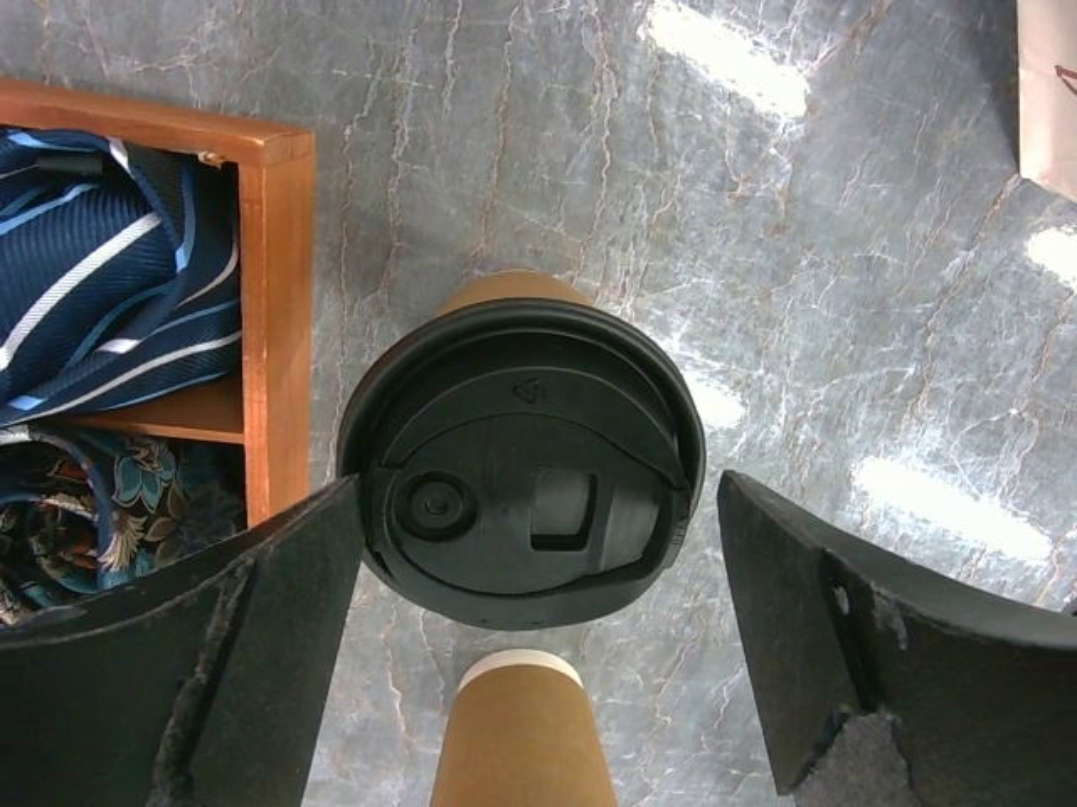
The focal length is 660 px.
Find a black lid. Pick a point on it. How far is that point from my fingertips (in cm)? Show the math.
Where the fingertips would meet: at (541, 488), depth: about 14.9 cm
Black lid: at (522, 437), depth: about 14.2 cm
Forward = object depth - fingertip depth = 14.2 - 14.9 = -0.7 cm
Right of the fingertips: about -0.4 cm
Down from the fingertips: about -1.2 cm
Straight-line distance = sqrt(forward^2 + right^2 + down^2) = sqrt((-0.7)^2 + (-0.4)^2 + (-1.2)^2) = 1.4 cm
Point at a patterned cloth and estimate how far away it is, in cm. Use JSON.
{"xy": [118, 231], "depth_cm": 16.2}
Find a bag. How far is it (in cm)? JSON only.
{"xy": [1049, 113], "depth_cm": 21.9}
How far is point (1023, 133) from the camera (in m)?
0.222
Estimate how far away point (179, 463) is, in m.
0.215
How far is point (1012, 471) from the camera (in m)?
0.281
